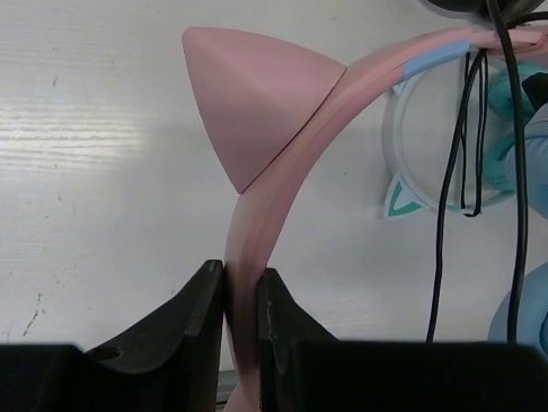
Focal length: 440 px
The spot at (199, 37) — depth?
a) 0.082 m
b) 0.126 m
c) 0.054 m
b)
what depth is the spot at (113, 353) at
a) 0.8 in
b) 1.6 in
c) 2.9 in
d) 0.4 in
c)
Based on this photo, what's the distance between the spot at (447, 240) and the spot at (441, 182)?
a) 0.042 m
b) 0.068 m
b)
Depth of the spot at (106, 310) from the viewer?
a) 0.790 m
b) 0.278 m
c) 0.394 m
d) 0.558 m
c)
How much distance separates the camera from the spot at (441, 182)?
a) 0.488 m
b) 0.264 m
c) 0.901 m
a)
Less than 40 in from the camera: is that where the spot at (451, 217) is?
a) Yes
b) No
a)
